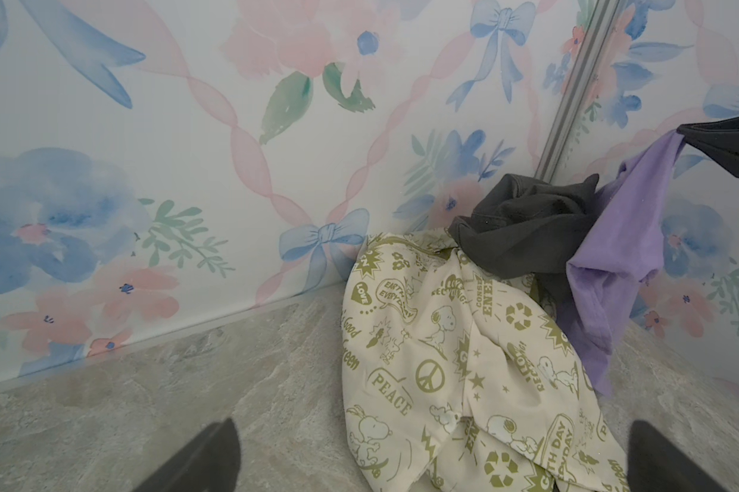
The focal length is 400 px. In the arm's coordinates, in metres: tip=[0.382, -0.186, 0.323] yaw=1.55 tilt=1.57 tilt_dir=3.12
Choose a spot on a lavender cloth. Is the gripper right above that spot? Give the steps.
Lavender cloth: pixel (619, 254)
Going straight down, the gripper lands: below the image
Gap right in the image ~ 0.225 m
Gap up in the image ~ 0.288 m
Image right, in the arm's axes = (cos(yaw), sin(yaw)) = (cos(1.55), sin(1.55)) = (0.021, 1.000)
Image up, in the arm's axes = (-sin(yaw), cos(yaw)) = (-1.000, 0.021)
Move = gap right * image right + gap up * image up = 0.225 * (0.021, 1.000) + 0.288 * (-1.000, 0.021) = (-0.283, 0.231) m
Target = tip + move = (0.382, -0.186) + (-0.283, 0.231) = (0.099, 0.045) m
Distance to move = sqrt((-0.283)**2 + 0.231**2) = 0.365 m
Lined up (within 0.02 m)? 0.365 >= 0.02, so no
